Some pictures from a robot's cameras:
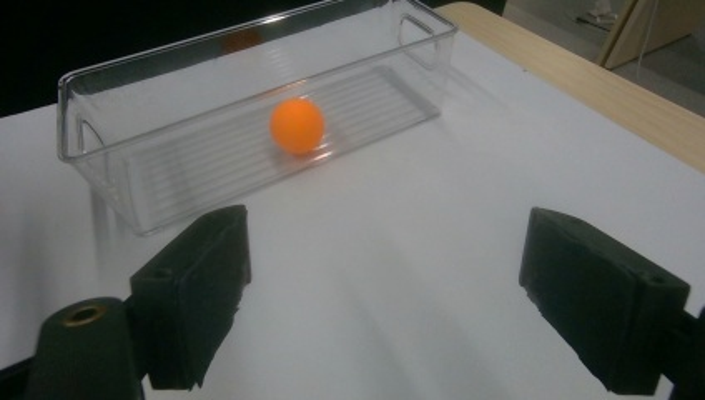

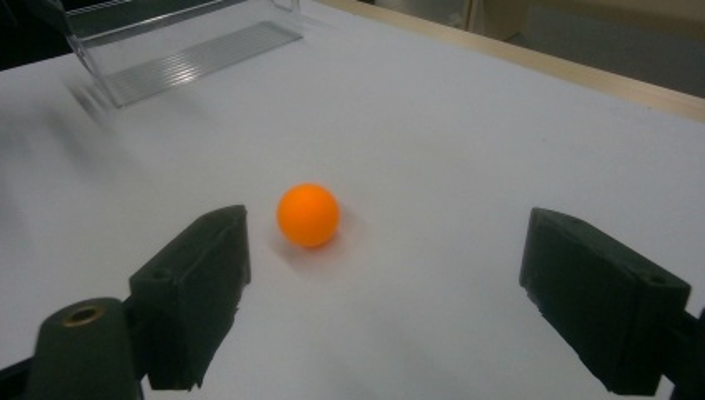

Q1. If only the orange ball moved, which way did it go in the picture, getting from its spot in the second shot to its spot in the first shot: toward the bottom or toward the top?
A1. Toward the top

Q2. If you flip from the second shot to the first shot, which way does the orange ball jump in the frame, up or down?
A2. Up

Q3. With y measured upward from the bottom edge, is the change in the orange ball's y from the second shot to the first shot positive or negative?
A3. Positive

